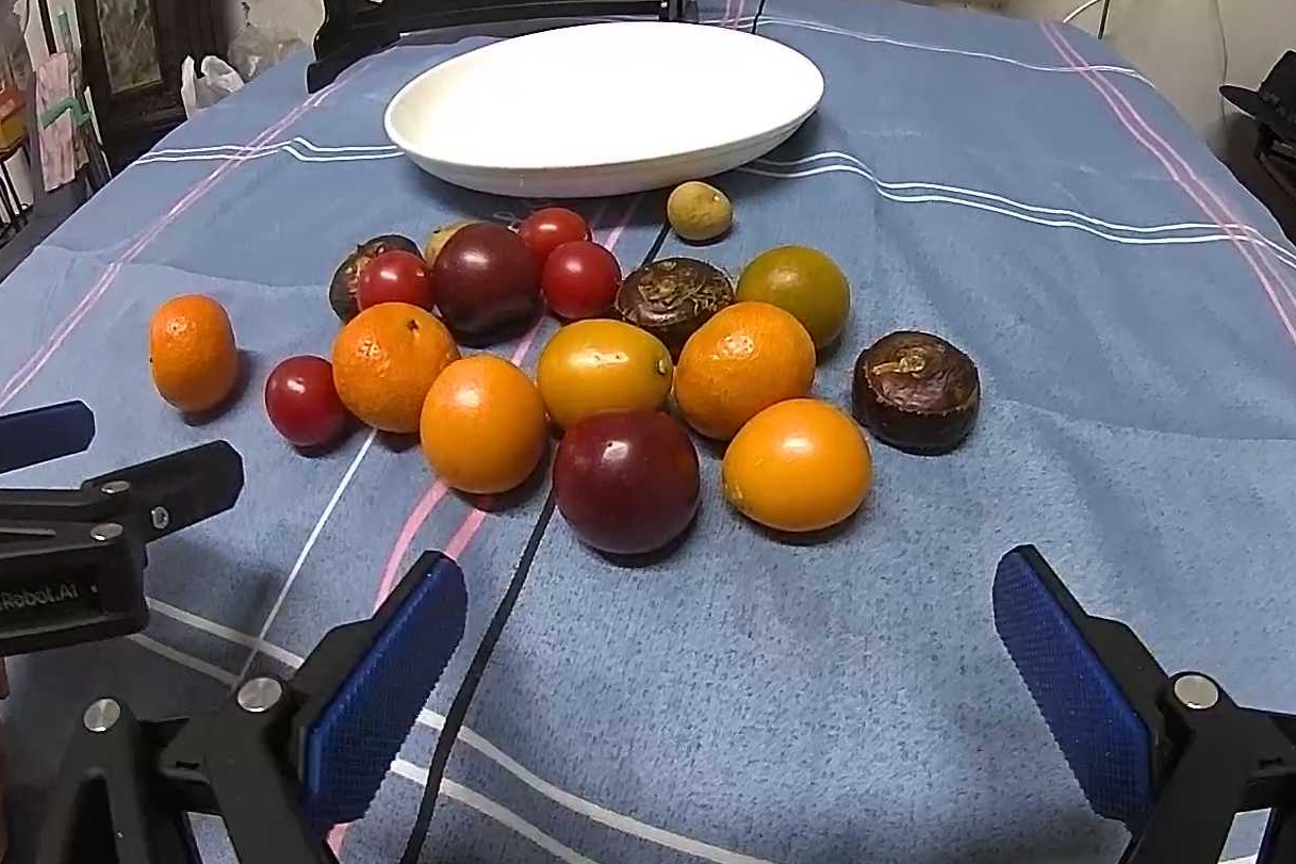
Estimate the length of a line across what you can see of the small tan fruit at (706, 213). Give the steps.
True size ≈ 2.9 cm
Opposite edges: (666, 213), (733, 213)
Apparent size = 733 − 666 = 67 px
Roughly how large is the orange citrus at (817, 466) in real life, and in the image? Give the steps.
True size ≈ 3.9 cm
Opposite edges: (721, 466), (872, 466)
Apparent size = 872 − 721 = 151 px
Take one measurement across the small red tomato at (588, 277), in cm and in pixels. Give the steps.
True size ≈ 3.0 cm
Opposite edges: (540, 285), (621, 272)
Apparent size = √((621 − 540)² + (285 − 272)²) = 82 px
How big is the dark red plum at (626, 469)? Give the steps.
True size ≈ 3.8 cm
Opposite edges: (624, 409), (630, 559)
Apparent size = √((630 − 624)² + (559 − 409)²) = 150 px
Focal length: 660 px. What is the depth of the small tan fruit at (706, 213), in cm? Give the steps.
Distance from the camera = focal length × true size ÷ apparent size = 660 × 2.9 ÷ 67 = 28.6 cm
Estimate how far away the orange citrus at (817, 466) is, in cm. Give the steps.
Distance from the camera = focal length × true size ÷ apparent size = 660 × 3.9 ÷ 151 = 17.0 cm
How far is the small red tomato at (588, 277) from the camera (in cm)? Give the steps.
Distance from the camera = focal length × true size ÷ apparent size = 660 × 3.0 ÷ 82 = 24.1 cm
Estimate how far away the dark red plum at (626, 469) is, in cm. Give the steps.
Distance from the camera = focal length × true size ÷ apparent size = 660 × 3.8 ÷ 150 = 16.7 cm
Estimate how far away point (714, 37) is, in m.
0.427
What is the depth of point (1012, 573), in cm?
10.7
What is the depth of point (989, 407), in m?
0.211
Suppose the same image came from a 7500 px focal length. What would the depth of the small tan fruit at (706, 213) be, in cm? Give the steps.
Distance from the camera = focal length × true size ÷ apparent size = 7500 × 2.9 ÷ 67 = 324.6 cm
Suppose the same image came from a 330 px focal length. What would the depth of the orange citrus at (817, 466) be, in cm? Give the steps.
Distance from the camera = focal length × true size ÷ apparent size = 330 × 3.9 ÷ 151 = 8.5 cm
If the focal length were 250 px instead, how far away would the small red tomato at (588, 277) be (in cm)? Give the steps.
Distance from the camera = focal length × true size ÷ apparent size = 250 × 3.0 ÷ 82 = 9.1 cm
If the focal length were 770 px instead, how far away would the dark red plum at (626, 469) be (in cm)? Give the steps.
Distance from the camera = focal length × true size ÷ apparent size = 770 × 3.8 ÷ 150 = 19.5 cm
